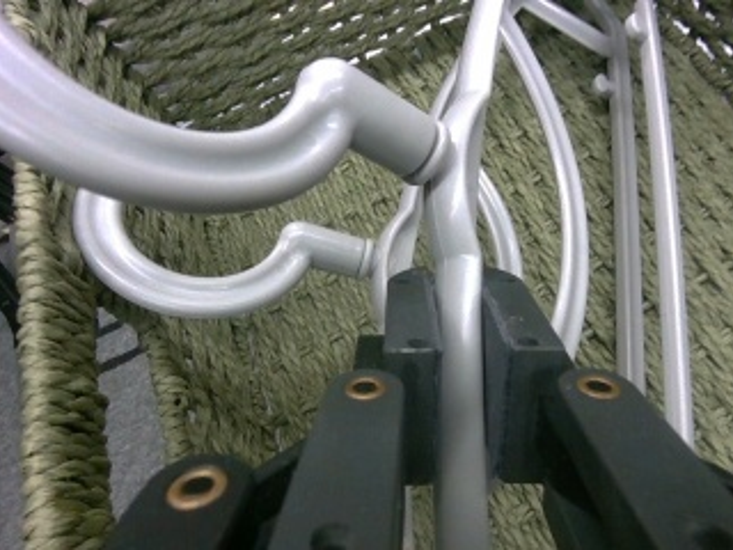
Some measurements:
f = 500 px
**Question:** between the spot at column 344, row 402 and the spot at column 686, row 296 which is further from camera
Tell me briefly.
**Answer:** The spot at column 686, row 296, by depth.

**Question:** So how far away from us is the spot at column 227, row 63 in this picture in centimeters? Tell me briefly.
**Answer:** 24.4 cm, roughly.

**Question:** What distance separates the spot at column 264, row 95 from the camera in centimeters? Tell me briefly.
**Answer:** About 26.4 cm.

